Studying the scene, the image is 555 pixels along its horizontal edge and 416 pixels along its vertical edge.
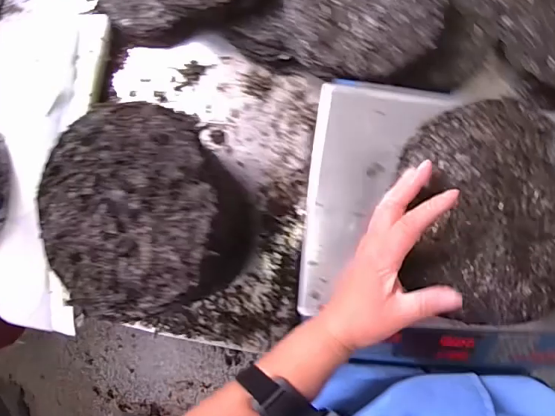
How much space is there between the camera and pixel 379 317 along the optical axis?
33.3 centimetres

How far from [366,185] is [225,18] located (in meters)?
0.327

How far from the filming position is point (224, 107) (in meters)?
0.649

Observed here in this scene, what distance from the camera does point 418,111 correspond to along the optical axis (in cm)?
41.7

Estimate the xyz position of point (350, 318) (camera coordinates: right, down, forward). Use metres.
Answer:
(0.053, 0.086, 0.346)

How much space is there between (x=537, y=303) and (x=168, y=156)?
352 mm

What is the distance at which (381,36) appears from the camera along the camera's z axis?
534 millimetres

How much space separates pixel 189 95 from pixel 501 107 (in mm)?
436

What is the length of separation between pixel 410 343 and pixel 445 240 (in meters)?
0.165

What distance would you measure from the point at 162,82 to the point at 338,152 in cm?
35.5

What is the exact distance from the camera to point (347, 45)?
544mm

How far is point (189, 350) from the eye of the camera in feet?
4.309

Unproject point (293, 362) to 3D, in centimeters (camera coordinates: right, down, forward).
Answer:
(0.7, 12.0, 34.6)

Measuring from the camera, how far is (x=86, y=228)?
0.417 m

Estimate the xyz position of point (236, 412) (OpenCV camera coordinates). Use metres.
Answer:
(-0.042, 0.156, 0.330)

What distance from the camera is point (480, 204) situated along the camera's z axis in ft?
1.212

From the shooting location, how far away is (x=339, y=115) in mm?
437
